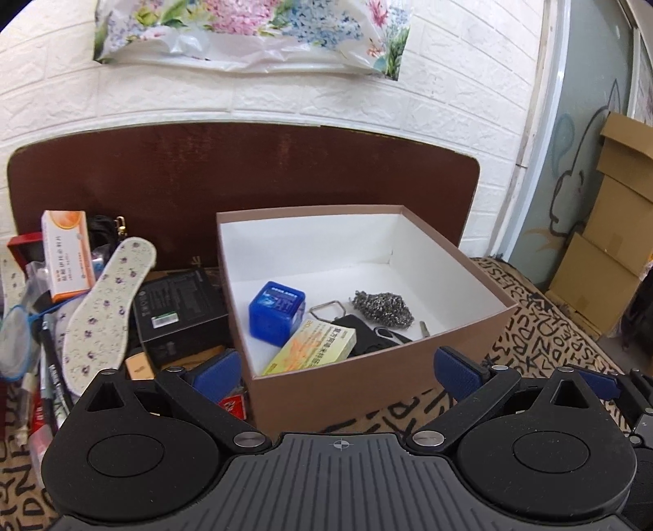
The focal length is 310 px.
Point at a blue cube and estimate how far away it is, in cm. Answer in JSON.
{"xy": [277, 313], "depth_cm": 34.4}
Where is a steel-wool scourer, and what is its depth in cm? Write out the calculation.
Location: (381, 308)
Edges: (353, 306), (410, 311)
Apparent span = sqrt((410 - 353)^2 + (311 - 306)^2) = 57 px
Physical span: about 8.1 cm
Distance = focal length * physical span / apparent span = 310 * 8.1 / 57 = 44.1 cm
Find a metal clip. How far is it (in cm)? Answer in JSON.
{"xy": [327, 310], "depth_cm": 43.5}
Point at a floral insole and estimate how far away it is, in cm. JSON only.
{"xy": [108, 310], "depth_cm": 27.2}
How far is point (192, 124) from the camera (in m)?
0.335
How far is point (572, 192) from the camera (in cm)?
86.3
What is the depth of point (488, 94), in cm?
52.7
